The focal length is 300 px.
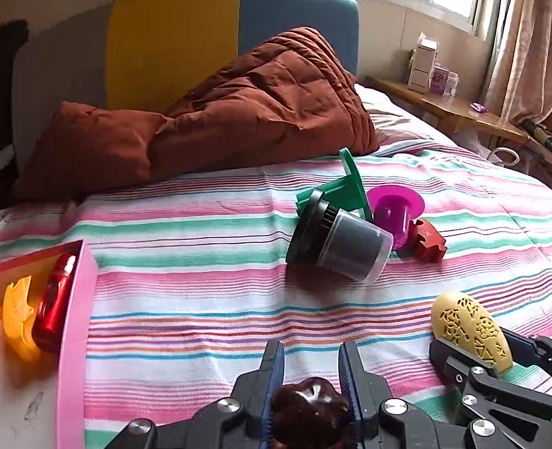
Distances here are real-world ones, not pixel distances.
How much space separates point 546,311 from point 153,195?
415 mm

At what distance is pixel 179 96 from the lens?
0.750 metres

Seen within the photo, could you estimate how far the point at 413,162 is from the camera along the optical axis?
1.306ft

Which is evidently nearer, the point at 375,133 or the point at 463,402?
the point at 463,402

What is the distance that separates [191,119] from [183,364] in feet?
0.840

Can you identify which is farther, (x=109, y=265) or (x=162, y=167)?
(x=162, y=167)

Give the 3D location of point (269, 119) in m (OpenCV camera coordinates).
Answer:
(-0.010, -0.122, 0.328)

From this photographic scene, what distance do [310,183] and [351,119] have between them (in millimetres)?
148

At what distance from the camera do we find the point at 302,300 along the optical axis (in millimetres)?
192

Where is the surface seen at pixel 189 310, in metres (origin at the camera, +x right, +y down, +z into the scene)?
(-0.057, 0.054, 0.180)

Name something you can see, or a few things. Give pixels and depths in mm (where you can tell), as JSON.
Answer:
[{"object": "red toy", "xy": [53, 301]}, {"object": "brown quilt", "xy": [240, 113], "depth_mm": 319}, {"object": "pink-rimmed tray", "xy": [74, 359], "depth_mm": 123}, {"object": "dark brown lumpy toy", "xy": [309, 416], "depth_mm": 71}]

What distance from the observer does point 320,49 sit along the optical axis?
1.525 feet

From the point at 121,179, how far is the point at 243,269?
181 mm

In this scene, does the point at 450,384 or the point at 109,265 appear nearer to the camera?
the point at 450,384

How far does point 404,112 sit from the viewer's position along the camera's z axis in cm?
66.7

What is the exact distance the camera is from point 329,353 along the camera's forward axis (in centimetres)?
16.0

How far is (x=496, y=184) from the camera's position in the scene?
393 mm

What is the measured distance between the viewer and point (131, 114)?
0.298 m
